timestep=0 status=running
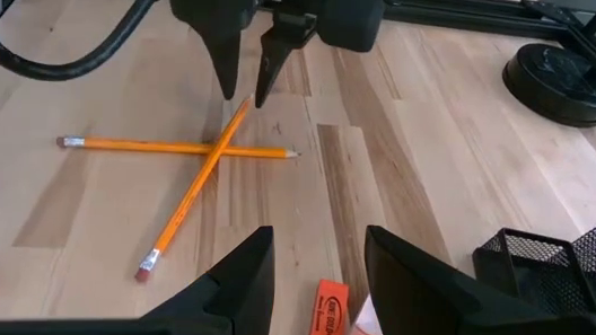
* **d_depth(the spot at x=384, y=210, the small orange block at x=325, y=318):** 6.9 centimetres
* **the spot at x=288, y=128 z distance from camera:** 33.2 centimetres
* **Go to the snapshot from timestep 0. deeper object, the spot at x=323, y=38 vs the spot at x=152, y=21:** the spot at x=152, y=21
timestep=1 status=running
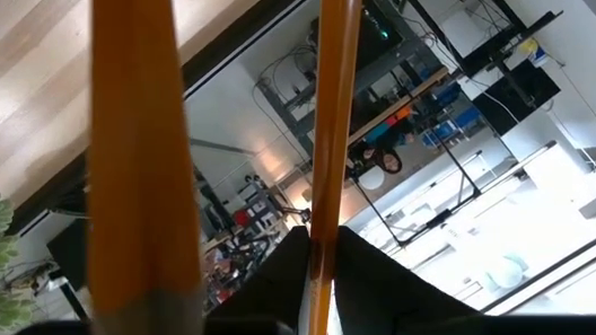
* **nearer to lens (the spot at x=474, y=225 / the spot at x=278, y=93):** the spot at x=278, y=93
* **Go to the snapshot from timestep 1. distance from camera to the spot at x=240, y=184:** 361.0 centimetres
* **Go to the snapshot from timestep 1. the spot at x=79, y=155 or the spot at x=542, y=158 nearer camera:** the spot at x=79, y=155
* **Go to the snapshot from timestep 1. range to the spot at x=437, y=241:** 363.0 centimetres
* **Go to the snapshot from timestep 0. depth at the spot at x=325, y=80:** 38.8 centimetres
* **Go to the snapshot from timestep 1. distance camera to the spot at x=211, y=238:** 361.2 centimetres
